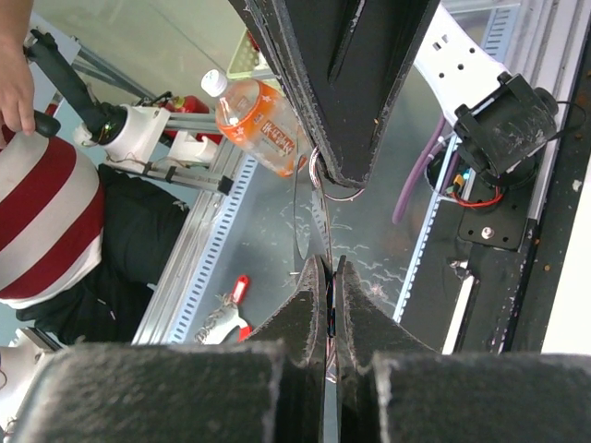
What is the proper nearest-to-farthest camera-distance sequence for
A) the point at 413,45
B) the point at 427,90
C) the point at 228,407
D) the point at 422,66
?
1. the point at 228,407
2. the point at 413,45
3. the point at 422,66
4. the point at 427,90

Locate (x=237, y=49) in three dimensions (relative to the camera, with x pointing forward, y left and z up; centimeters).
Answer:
(73.1, 10.2, 31.1)

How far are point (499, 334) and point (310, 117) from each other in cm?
38.5

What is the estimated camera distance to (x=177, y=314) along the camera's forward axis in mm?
705

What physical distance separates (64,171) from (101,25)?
1142mm

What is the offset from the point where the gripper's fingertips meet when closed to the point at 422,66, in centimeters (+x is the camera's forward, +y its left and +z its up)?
(22.1, -10.8, 16.5)

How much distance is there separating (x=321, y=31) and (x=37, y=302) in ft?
3.432

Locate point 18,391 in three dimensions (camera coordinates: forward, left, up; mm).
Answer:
(819, 529, -328)

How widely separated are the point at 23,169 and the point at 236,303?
53.1cm

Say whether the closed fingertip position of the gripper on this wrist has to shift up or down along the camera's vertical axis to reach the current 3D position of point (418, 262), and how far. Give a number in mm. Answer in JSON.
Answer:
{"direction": "down", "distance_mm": 34}

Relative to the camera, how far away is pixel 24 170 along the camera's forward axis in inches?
32.64

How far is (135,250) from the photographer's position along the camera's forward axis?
857 millimetres

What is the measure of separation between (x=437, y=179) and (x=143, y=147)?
2.111 feet

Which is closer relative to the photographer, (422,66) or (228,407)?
(228,407)

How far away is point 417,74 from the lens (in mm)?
587

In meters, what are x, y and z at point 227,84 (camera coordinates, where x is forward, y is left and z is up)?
(0.532, 0.087, 0.180)

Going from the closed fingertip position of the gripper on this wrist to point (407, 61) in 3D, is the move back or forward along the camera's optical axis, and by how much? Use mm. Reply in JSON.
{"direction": "back", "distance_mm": 18}

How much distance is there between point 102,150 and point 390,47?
93.3 centimetres

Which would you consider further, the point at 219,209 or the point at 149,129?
the point at 149,129

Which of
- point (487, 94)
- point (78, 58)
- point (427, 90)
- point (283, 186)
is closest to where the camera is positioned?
point (487, 94)

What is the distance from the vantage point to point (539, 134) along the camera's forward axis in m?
0.338

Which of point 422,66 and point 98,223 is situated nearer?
point 422,66

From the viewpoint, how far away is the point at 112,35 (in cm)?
175.4

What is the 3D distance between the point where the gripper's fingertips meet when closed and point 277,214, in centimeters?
50.5

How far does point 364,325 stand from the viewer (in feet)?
0.278

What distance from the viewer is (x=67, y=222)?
894 millimetres

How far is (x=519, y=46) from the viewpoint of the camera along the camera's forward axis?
507mm
